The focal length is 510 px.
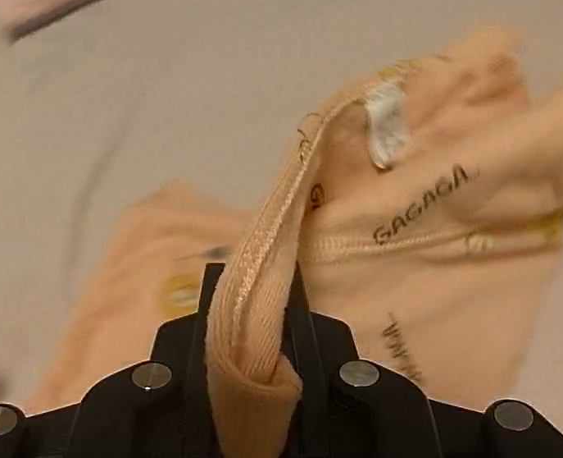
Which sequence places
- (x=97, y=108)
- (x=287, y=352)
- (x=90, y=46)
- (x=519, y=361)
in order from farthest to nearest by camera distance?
(x=90, y=46) > (x=97, y=108) > (x=519, y=361) > (x=287, y=352)

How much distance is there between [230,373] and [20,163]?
356 millimetres

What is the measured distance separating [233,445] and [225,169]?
0.268 metres

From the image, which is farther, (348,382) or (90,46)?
(90,46)

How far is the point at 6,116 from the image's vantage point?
40.8 cm

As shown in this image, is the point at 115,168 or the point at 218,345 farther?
the point at 115,168

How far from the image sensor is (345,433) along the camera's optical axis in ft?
0.255

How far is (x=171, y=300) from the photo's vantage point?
9.11 inches

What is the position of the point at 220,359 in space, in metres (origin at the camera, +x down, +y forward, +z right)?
(0.022, 0.085, -0.010)

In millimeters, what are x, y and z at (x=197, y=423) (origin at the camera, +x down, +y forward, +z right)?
(32, 79, -13)

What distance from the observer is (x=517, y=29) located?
1.265ft

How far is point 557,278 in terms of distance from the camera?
253 millimetres

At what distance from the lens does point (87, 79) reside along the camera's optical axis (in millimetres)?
421

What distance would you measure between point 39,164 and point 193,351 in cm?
32.7

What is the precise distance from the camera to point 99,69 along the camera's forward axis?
426mm

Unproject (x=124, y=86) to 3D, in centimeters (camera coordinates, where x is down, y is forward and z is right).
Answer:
(-12.0, 40.7, -13.4)

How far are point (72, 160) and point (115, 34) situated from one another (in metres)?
0.173

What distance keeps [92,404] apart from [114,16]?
0.498m

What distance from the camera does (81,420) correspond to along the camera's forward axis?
70mm

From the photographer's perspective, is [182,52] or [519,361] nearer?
[519,361]

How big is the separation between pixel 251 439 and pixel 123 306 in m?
0.173

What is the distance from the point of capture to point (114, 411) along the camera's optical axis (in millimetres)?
73

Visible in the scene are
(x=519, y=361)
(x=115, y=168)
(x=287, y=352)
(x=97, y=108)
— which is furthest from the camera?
(x=97, y=108)
